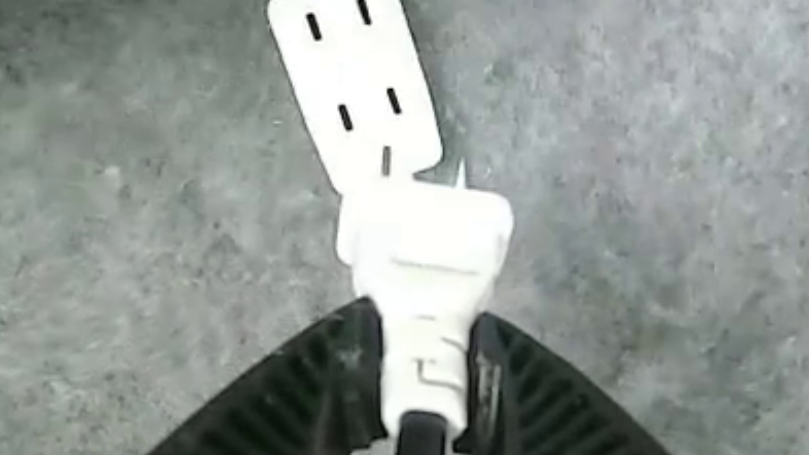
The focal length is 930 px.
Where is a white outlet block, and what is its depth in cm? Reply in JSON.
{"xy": [340, 29], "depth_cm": 23.2}
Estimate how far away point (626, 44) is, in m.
0.26
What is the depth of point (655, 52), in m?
0.26
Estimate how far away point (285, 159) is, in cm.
24.0
